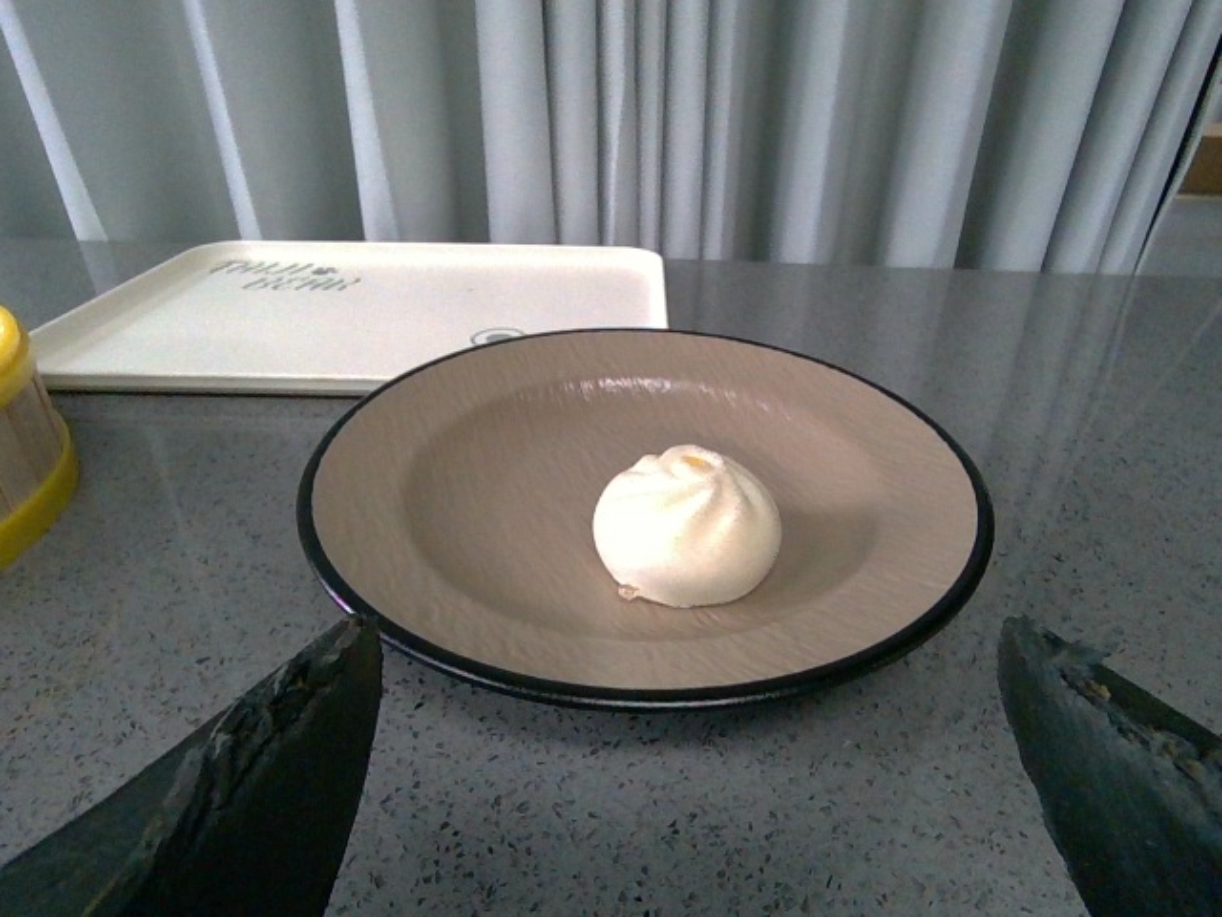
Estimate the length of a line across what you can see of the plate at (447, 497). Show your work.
Real size ~ 20.6 cm
Opposite edges: (298, 518), (991, 518)
Size in pixels = 991 - 298 = 693 px
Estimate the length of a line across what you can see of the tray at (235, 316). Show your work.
Real size ~ 38.2 cm
Opposite edges: (68, 315), (665, 322)
Size in pixels = sqrt((665 - 68)**2 + (322 - 315)**2) = 597 px
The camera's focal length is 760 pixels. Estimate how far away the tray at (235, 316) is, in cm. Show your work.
Distance = focal length * real size / size in pixels = 760 * 38.2 / 597 = 48.6 cm
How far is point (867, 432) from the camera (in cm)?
29.0
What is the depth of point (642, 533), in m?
0.232
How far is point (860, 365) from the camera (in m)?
0.461
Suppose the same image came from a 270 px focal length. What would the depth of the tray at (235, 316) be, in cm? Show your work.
Distance = focal length * real size / size in pixels = 270 * 38.2 / 597 = 17.3 cm
